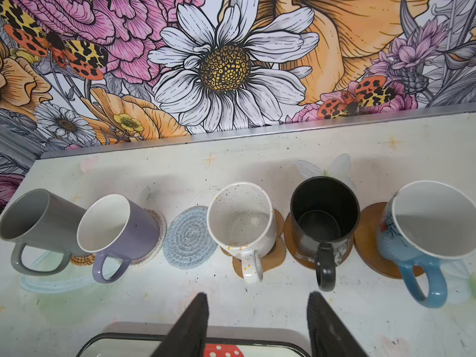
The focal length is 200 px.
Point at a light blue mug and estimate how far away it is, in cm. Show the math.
Position in the image: (450, 216)
Endpoints: (402, 276), (454, 188)
Apparent size = √((454 − 402)² + (276 − 188)²) = 102 px
Physical size ≈ 11.5 cm
Distance = focal length × physical size / apparent size = 200 × 11.5 / 102 = 22.5 cm
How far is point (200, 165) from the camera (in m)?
0.447
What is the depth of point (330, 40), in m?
0.331
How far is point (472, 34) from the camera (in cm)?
32.1
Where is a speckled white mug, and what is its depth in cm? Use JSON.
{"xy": [244, 200], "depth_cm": 32.0}
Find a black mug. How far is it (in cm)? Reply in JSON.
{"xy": [325, 208], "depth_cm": 32.0}
